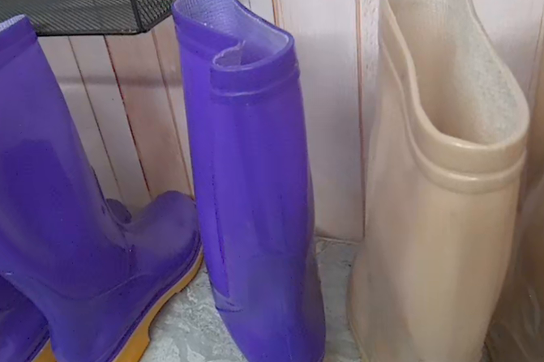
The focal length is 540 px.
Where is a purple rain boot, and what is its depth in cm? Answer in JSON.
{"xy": [238, 53], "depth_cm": 28.0}
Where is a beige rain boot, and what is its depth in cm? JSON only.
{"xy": [439, 204], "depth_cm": 19.7}
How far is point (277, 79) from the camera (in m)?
0.262
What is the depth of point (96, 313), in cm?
45.5
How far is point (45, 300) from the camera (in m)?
0.420
